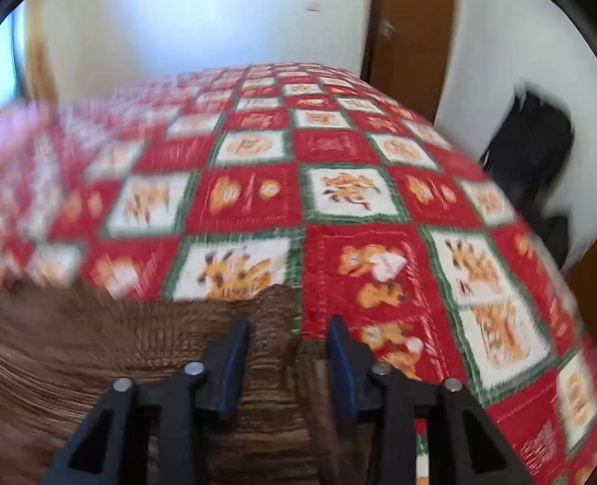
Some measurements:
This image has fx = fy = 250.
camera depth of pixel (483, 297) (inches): 6
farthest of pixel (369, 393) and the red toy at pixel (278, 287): not found
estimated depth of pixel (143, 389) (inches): 2
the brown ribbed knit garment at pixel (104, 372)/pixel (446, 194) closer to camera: brown ribbed knit garment at pixel (104, 372)
